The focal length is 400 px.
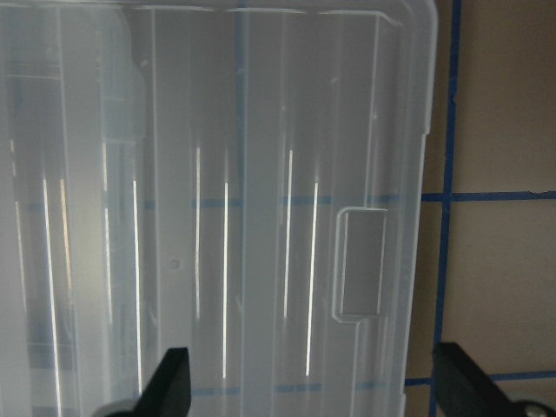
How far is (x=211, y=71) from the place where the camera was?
441mm

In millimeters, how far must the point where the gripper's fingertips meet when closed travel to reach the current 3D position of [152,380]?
64

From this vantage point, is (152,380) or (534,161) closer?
(152,380)

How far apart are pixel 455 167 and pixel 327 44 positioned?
20.4 cm

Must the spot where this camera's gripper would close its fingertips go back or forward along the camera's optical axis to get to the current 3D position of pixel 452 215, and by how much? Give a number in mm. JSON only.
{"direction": "forward", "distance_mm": 324}

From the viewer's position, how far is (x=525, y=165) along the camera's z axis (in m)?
0.478

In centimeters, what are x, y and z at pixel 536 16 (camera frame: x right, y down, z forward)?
(28.8, -21.5, 44.9)

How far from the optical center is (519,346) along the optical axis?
519 mm

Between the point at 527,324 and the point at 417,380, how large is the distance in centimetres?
15.8

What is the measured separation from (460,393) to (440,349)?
18mm

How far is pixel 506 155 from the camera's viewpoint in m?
0.475

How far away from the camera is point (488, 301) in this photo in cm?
50.6

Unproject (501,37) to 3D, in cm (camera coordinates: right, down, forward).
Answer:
(24.9, -19.2, 45.1)

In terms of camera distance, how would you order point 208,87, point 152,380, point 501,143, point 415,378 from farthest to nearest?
point 415,378
point 501,143
point 208,87
point 152,380

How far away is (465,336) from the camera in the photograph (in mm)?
512

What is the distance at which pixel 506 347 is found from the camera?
0.518 meters

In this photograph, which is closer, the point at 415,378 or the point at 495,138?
the point at 495,138

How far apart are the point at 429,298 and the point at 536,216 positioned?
0.162m

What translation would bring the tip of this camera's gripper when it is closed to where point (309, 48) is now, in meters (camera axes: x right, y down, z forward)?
(0.021, -0.233, 0.282)

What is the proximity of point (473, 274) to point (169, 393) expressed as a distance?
0.467 meters

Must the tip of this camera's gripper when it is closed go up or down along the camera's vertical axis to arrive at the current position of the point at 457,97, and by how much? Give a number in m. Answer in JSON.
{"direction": "up", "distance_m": 0.184}

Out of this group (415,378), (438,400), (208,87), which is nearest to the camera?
(438,400)

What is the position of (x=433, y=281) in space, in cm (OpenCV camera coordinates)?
(18.9, 8.9, 49.7)

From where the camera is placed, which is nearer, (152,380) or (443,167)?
(152,380)

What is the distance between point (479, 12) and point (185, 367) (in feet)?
1.583

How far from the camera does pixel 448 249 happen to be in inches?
19.33

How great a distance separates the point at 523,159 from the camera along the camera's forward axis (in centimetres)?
47.6
